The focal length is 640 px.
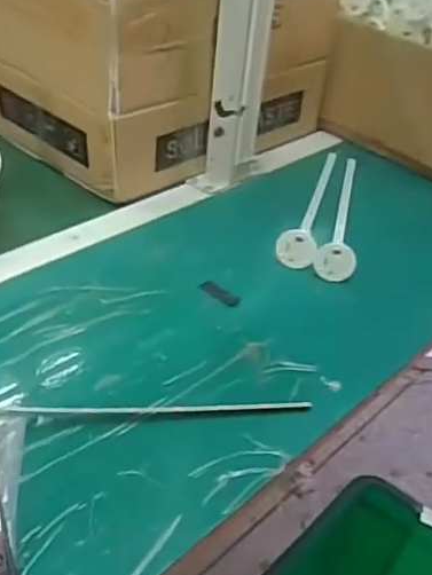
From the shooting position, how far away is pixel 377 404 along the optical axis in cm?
158.8

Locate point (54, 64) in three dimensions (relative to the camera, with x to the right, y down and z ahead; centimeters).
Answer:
(-17.2, -23.5, 70.3)

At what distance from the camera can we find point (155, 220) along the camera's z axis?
2.236 ft

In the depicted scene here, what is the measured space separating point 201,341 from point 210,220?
0.627 ft

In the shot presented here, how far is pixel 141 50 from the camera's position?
25.54 inches

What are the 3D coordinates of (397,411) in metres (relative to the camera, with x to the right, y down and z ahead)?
(0.447, 0.308, 1.570)

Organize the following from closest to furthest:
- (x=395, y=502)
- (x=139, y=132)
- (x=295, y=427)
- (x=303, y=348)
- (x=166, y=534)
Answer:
1. (x=166, y=534)
2. (x=295, y=427)
3. (x=303, y=348)
4. (x=139, y=132)
5. (x=395, y=502)

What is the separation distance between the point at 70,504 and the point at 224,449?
0.376ft

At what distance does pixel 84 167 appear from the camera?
730 millimetres

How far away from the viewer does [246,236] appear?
2.217 feet

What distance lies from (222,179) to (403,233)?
0.711 ft

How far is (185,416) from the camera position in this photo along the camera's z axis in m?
0.471

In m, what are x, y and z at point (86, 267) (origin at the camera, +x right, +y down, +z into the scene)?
(-0.122, -0.018, 0.603)

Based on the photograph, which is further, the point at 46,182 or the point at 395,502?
the point at 395,502

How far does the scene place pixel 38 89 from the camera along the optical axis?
73.7 centimetres

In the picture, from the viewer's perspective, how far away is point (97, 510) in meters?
0.393

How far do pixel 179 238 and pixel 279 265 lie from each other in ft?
0.340

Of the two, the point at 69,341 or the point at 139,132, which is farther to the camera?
the point at 139,132

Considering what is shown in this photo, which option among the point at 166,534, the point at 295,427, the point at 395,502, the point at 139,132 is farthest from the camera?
the point at 395,502

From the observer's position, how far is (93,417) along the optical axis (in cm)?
45.5

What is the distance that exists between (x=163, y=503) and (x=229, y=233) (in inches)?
13.33

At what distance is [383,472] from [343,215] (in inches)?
34.52

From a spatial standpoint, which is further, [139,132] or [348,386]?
[139,132]
